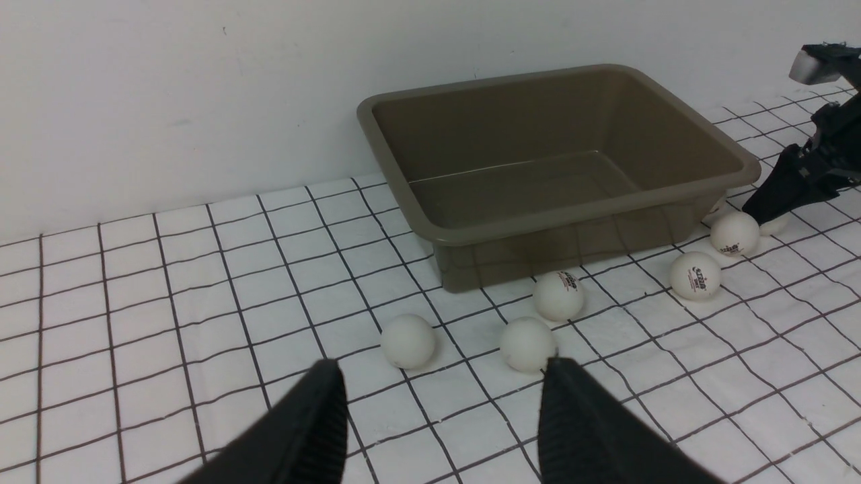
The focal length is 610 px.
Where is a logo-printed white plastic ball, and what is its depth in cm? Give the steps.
Position in the image: (734, 229)
Endpoints: (735, 212), (735, 255)
Span in the image = 255 - 212 = 43 px
Physical span ~ 3.9 cm
Distance from the camera = focal length * physical span / span in the image = 610 * 3.9 / 43 = 55.3 cm
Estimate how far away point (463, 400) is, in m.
0.431
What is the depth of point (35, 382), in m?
0.432
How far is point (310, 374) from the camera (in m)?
0.104
